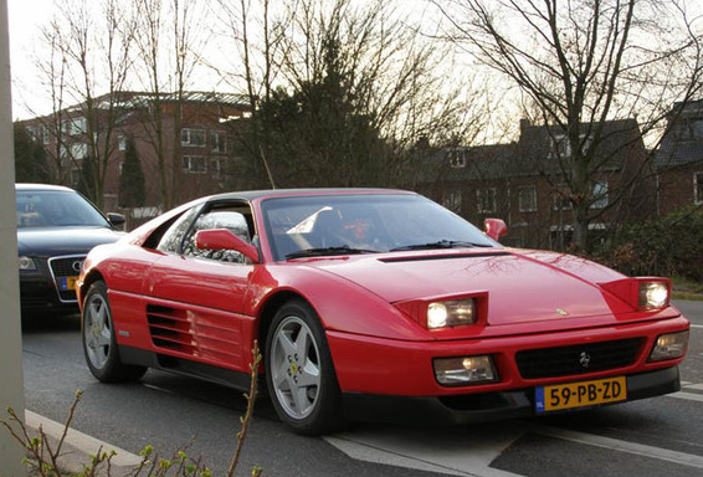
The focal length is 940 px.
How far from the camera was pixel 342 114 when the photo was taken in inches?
910

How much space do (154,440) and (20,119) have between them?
1268 inches

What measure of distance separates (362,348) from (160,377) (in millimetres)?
3214

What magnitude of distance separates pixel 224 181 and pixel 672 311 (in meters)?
30.3

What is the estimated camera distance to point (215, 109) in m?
27.4

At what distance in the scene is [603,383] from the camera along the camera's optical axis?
4559mm

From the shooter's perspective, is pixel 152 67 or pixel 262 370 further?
pixel 152 67

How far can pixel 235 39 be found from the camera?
937 inches

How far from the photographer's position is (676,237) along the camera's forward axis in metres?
18.9

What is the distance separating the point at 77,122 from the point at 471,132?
16599mm

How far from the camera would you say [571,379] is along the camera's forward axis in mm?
4463

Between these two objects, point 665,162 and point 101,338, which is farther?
point 665,162

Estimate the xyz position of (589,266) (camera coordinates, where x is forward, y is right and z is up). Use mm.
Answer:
(5361, 1363, -160)

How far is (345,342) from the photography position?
15.1 feet

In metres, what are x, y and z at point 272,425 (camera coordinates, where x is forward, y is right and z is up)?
(5.27, -0.44, -1.05)

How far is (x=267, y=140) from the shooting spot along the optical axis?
86.5ft

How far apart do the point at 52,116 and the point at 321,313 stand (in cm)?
3089

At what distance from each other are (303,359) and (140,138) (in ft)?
87.7

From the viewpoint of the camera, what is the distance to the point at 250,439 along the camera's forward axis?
499 centimetres

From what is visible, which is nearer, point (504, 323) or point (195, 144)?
point (504, 323)

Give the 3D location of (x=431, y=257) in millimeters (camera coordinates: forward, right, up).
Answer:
(5284, 452, -109)

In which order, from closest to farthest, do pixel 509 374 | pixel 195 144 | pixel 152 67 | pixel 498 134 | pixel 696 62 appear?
pixel 509 374 → pixel 696 62 → pixel 498 134 → pixel 152 67 → pixel 195 144

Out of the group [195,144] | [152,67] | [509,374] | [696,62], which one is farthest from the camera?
[195,144]
